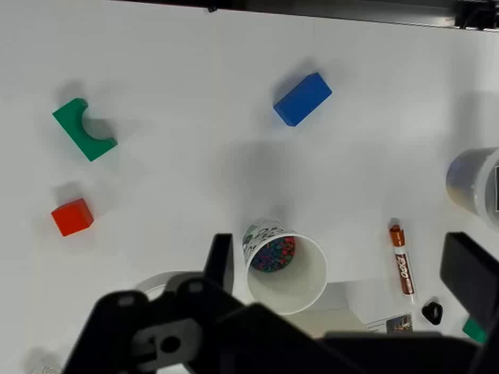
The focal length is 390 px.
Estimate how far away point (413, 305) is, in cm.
57.1
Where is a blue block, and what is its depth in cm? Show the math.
Location: (303, 100)
Edges: (280, 118), (324, 79)
Size in pixels = sqrt((324 - 280)^2 + (118 - 79)^2) = 59 px
True size ≈ 6.5 cm
Distance = focal length * true size / size in pixels = 390 * 6.5 / 59 = 43.0 cm
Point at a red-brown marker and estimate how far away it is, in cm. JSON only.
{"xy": [404, 267], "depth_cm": 54.4}
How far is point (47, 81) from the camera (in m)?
0.421
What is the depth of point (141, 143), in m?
0.454
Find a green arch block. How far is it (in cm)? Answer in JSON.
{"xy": [81, 133], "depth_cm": 42.0}
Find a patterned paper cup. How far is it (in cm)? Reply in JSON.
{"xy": [291, 288], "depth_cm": 44.7}
